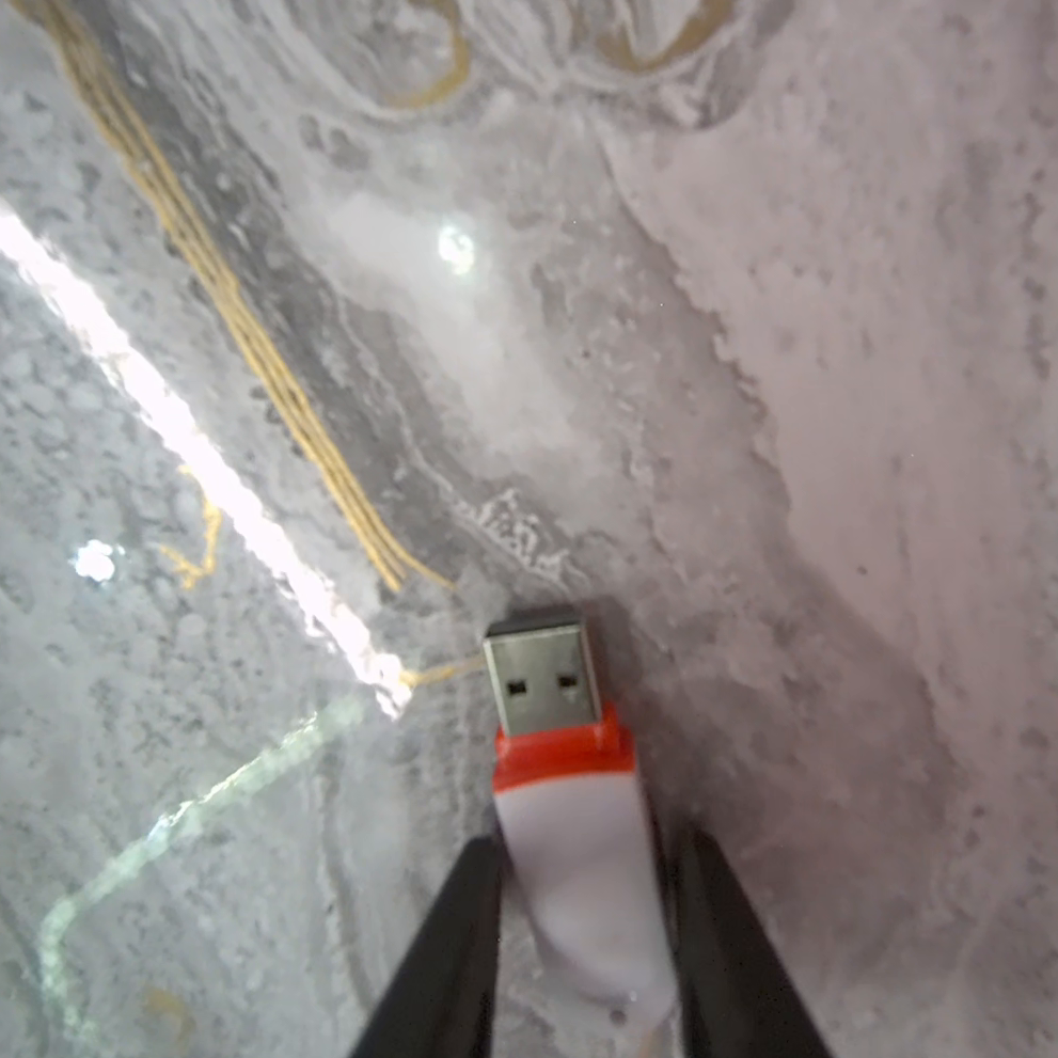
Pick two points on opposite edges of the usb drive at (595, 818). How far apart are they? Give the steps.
Real span ≈ 1.8 cm
Endpoints: (504, 838), (647, 807)
Span in pixels = √((647 - 504)² + (838 - 807)²) = 146 px
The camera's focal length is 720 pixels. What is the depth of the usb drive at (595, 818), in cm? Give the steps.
Distance from the camera = focal length × real span / span in pixels = 720 × 1.8 / 146 = 8.9 cm
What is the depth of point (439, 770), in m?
0.10
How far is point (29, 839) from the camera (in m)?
0.10
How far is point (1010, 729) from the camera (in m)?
0.09
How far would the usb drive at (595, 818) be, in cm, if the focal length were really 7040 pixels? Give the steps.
Distance from the camera = focal length × real span / span in pixels = 7040 × 1.8 / 146 = 86.8 cm
